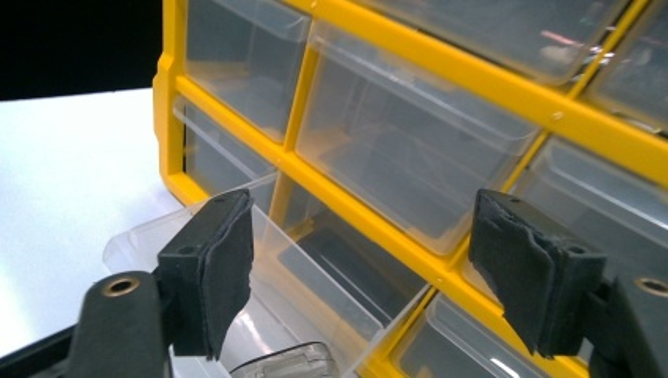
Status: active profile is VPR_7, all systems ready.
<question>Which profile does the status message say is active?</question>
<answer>The active profile is VPR_7.</answer>
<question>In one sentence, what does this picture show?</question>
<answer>A dark two-fingered gripper is in front of a yellow-framed storage unit with clear plastic compartments, resting on a white surface.</answer>
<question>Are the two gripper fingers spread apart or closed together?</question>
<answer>The gripper fingers are spread apart.</answer>
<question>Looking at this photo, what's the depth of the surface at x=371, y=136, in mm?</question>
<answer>182</answer>
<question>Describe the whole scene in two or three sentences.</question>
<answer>A yellow frame holding rows of clear plastic drawers stands at a tilt in the view, with one drawer pulled out at the bottom and a clear item partly visible in it. Two dark gripper fingers reach in from the left and right sides. A white surface lies to the left, with a black background above it.</answer>
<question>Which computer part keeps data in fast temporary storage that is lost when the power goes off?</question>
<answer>RAM (random-access memory)</answer>
